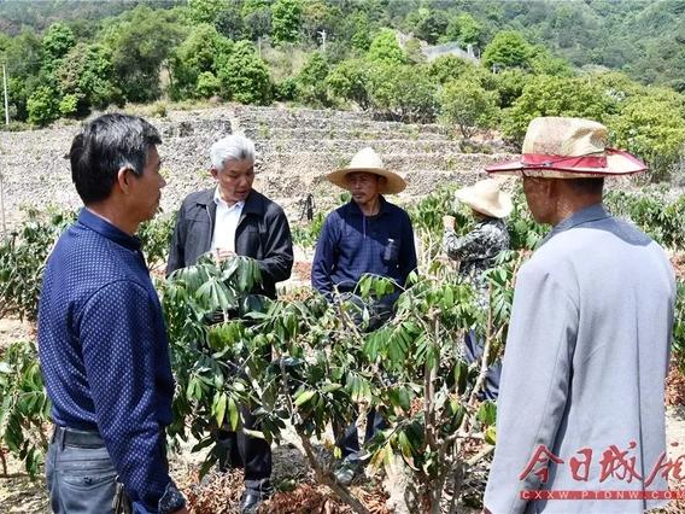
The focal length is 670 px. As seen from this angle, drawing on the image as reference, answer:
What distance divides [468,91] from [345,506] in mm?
33183

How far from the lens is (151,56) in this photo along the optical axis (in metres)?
40.2

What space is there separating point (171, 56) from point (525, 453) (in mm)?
42958

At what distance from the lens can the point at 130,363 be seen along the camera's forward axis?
1511 millimetres

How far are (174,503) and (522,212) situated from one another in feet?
26.0

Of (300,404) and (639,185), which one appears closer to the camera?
(300,404)

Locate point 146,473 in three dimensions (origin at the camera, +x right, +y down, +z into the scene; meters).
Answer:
(-0.45, 0.50, 1.53)

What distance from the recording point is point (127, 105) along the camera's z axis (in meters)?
38.0

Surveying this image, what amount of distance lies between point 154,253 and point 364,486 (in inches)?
194

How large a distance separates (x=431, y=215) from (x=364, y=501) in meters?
4.13

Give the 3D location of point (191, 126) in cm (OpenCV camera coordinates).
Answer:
(-654, -565, 2863)

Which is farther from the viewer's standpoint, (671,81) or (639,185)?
(671,81)

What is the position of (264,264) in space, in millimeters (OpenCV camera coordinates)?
(-350, 35, 2987)

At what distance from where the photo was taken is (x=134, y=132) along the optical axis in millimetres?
1606

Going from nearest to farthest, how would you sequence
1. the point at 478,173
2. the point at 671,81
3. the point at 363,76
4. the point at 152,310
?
the point at 152,310 < the point at 478,173 < the point at 363,76 < the point at 671,81

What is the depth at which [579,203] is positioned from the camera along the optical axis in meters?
1.60

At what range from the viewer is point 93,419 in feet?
5.21

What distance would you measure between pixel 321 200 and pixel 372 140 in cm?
836

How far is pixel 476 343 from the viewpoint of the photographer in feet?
10.7

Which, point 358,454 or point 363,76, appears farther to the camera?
point 363,76

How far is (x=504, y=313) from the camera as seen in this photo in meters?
2.34

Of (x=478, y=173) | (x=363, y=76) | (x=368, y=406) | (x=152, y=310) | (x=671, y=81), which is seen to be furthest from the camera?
(x=671, y=81)

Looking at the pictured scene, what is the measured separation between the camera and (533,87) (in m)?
36.2
